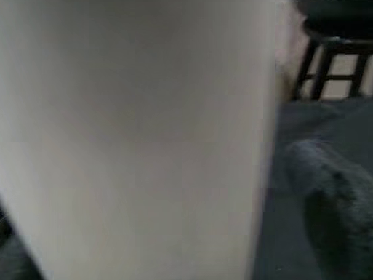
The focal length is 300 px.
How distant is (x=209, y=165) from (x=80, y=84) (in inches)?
0.94

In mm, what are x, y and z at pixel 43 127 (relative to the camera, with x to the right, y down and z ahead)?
(-19, -2, 38)

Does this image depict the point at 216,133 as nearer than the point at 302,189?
Yes

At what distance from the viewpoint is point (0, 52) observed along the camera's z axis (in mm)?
34

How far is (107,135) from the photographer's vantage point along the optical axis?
0.041m

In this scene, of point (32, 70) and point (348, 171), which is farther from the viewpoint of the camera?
point (348, 171)

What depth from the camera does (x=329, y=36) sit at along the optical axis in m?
0.840

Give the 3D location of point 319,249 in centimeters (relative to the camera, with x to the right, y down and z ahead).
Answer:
(3.1, 2.5, 7.1)

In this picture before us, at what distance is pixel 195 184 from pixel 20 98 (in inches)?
1.13

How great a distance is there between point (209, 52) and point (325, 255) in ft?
0.182

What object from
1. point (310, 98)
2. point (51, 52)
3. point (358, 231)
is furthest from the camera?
point (310, 98)

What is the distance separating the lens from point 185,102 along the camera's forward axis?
42 mm

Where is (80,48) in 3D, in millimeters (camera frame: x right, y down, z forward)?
(-13, -11, 36)

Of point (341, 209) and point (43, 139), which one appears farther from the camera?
point (341, 209)

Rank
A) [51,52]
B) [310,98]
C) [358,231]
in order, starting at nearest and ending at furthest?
1. [51,52]
2. [358,231]
3. [310,98]

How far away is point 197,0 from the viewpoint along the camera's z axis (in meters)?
0.037

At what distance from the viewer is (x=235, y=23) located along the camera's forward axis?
0.134ft

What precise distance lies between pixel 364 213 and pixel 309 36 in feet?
3.057

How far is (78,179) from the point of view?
0.144ft

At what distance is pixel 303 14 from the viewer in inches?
33.28

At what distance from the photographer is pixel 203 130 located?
0.147 ft
